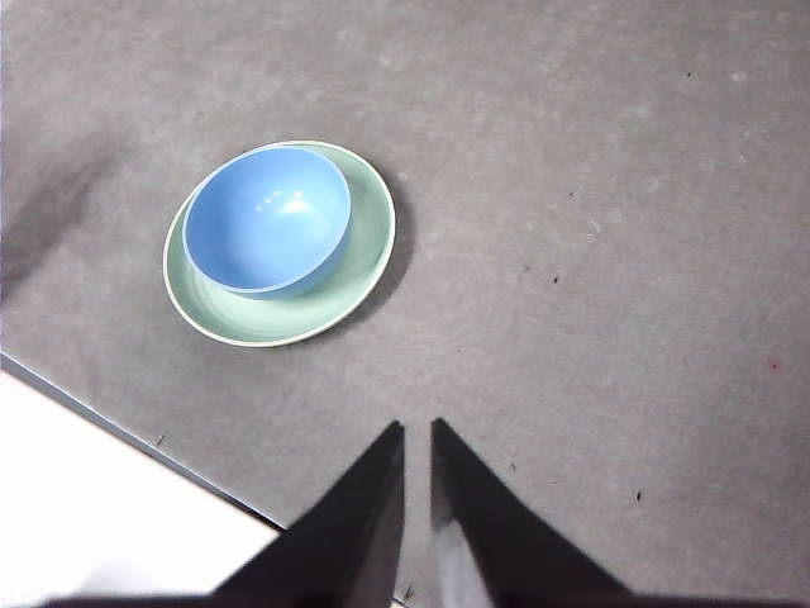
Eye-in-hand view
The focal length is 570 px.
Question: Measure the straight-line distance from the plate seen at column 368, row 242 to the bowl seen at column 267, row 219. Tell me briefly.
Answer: Looks like 3.7 in.

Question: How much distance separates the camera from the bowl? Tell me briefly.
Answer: Approximately 19.4 in.

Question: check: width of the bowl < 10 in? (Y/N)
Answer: Y.

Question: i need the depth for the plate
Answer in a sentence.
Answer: I'd estimate 18.7 in.

